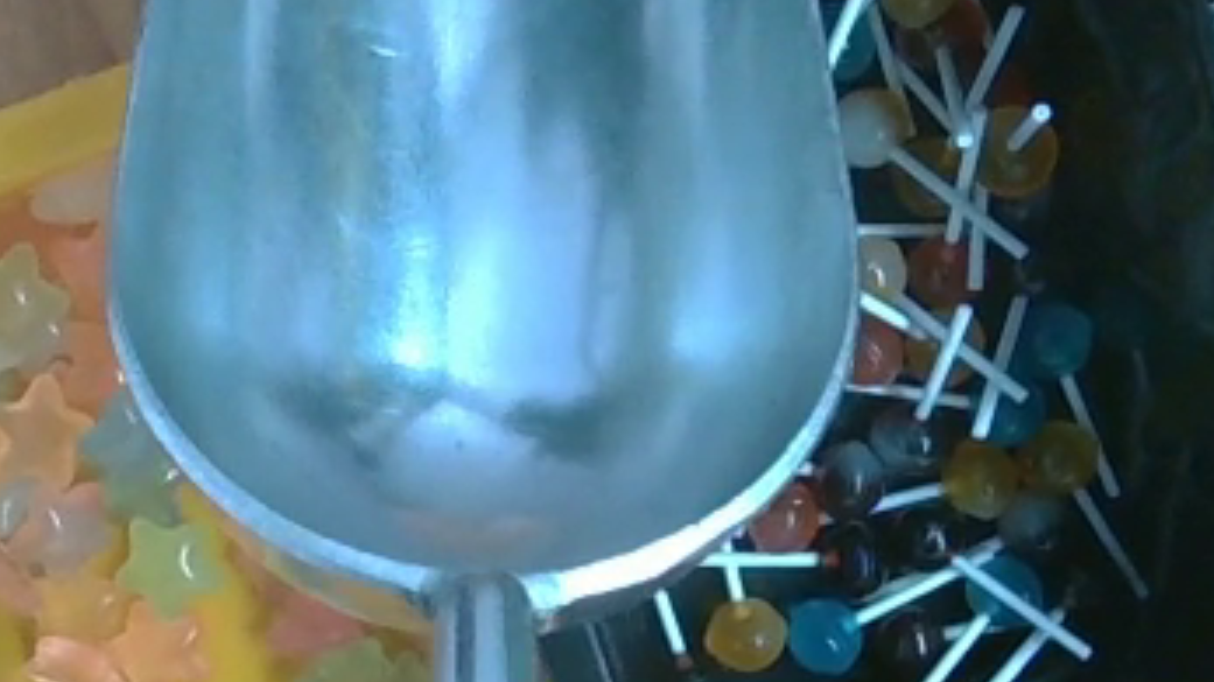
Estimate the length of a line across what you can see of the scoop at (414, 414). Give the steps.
True size ≈ 4.9 cm
Endpoints: (145, 414), (827, 414)
Size in pixels = 827 - 145 = 682 px
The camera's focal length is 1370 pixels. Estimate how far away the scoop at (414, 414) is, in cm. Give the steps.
Depth = focal length · true size / size in pixels = 1370 · 4.9 / 682 = 9.8 cm
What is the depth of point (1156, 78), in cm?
19.5
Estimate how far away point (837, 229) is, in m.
0.106
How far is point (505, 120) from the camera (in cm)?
10.3
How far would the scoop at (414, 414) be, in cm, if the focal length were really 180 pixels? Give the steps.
Depth = focal length · true size / size in pixels = 180 · 4.9 / 682 = 1.3 cm
